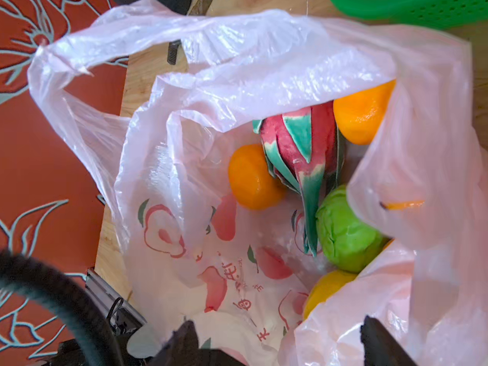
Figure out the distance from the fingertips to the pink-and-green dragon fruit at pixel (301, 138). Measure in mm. 168 millimeters
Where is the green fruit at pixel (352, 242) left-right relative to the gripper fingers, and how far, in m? Right 0.061 meters
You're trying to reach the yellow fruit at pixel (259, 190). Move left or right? Left
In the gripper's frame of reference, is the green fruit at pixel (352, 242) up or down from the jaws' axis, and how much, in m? Down 0.048 meters
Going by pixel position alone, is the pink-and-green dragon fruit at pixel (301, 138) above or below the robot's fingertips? Above
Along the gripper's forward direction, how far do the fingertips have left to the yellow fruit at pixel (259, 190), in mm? 189 millimeters
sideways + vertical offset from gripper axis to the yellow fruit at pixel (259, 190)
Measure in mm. Left 20 millimeters / down 46 millimeters
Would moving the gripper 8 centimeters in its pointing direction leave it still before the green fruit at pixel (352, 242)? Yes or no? Yes
